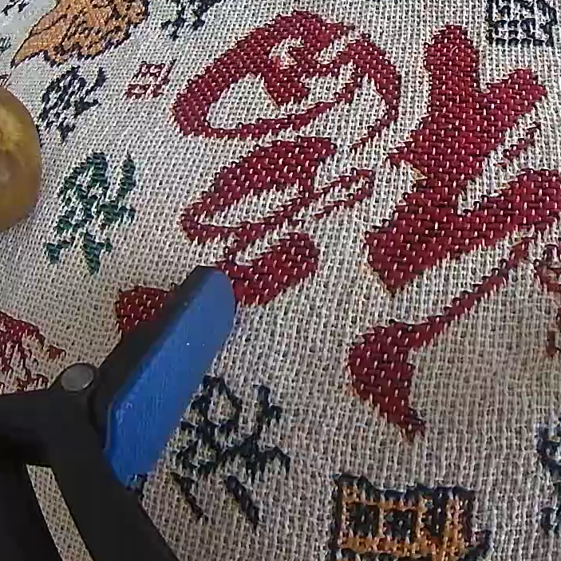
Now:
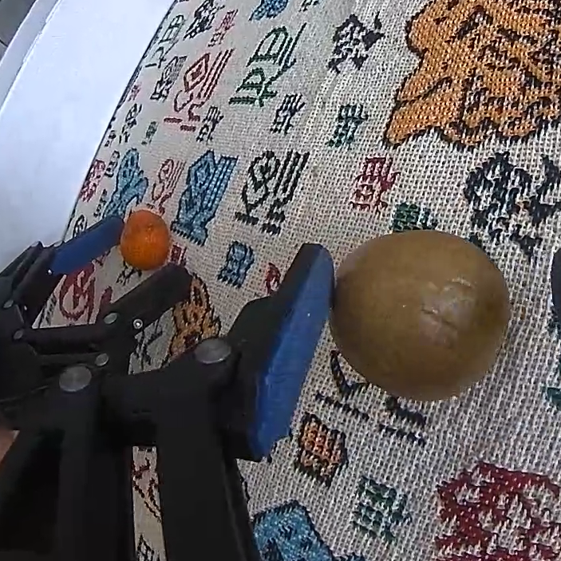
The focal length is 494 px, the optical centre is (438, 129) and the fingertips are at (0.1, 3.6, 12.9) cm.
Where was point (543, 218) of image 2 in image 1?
[81, 111]
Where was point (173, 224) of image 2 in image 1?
out of view
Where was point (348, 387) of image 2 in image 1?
out of view
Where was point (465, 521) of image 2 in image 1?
out of view
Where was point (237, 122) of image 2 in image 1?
out of view
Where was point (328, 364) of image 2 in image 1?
out of view
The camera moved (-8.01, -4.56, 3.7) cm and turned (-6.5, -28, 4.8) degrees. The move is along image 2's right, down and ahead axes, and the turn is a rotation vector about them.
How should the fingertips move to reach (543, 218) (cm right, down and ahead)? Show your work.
In image 1: (81, 111)
Lens distortion: too large to triangulate
Depth ≈ 15.0 cm
Right of the camera = (x − centre x) × depth / focal length = (543 − 438) × 15.0 / 494 = 3.2 cm
Down from the camera = (y − centre y) × depth / focal length = (218 − 129) × 15.0 / 494 = 2.7 cm
Offset = (right, down, depth) − fingertips = (3.2, 2.7, 15.0) − (0.1, 3.6, 12.9) = (3.1, -0.9, 2.1) cm
Between the fingers? no
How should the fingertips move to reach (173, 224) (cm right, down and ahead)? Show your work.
In image 1: out of view, so can't triangulate
Depth ≈ 24.1 cm
Right of the camera ≈ -14.7 cm
Down from the camera ≈ 5.3 cm
Offset = (right, down, depth) − fingertips = (-14.7, 5.3, 24.1) − (0.1, 3.6, 12.9) = (-14.8, 1.7, 11.2) cm
Between the fingers? no
